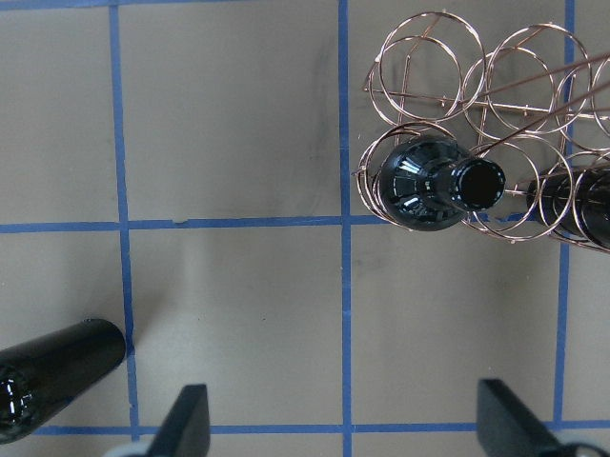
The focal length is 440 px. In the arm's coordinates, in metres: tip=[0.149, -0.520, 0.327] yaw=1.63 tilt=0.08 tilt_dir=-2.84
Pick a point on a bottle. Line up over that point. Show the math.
Bottle: pixel (431, 178)
Where the gripper would land: (325, 271)
Error right in the picture ≈ 0.066 m
Error up in the picture ≈ 0.084 m
Picture right, in the arm's axes = (cos(yaw), sin(yaw)) = (cos(1.63), sin(1.63)) = (-0.059, 0.998)
Picture up, in the arm's axes = (-sin(yaw), cos(yaw)) = (-0.998, -0.059)
Move = error right × picture right + error up × picture up = 0.066 × (-0.059, 0.998) + 0.084 × (-0.998, -0.059) = (-0.088, 0.061) m
Target = tip + move = (0.149, -0.520) + (-0.088, 0.061) = (0.061, -0.459) m
Length of the move = √((-0.088)² + 0.061²) = 0.107 m
Lined up before the move (within 0.02 m)? 0.107 ≥ 0.02, so no
